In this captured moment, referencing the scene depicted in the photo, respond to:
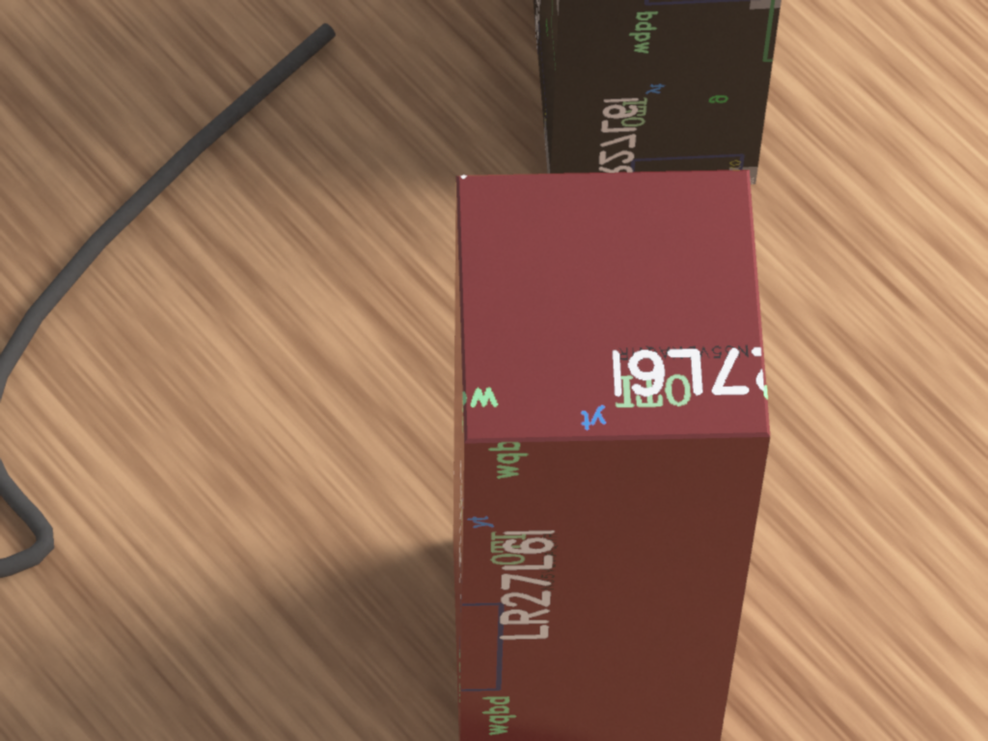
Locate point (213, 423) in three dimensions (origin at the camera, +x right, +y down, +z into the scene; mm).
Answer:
(-81, 15, 1042)

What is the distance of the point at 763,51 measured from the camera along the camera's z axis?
1.025 m

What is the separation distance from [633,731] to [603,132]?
0.189m

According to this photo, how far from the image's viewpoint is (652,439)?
0.826 m

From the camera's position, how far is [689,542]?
0.871 m

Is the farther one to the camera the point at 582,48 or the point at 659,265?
the point at 582,48

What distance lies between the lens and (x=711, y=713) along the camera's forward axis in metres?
0.958

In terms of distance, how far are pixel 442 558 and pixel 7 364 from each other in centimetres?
14.0

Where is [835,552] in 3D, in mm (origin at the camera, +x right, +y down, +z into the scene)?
(97, 52, 1024)

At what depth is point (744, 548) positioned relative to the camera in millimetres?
875

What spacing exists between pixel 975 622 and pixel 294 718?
0.193m

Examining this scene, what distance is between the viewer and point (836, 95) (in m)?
1.102

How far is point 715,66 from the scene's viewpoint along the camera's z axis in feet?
3.377

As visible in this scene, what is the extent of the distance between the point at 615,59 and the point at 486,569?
7.92 inches

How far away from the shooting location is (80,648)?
100.6 centimetres

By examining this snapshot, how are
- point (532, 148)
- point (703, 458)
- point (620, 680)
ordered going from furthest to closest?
point (532, 148) → point (620, 680) → point (703, 458)

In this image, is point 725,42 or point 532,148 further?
point 532,148
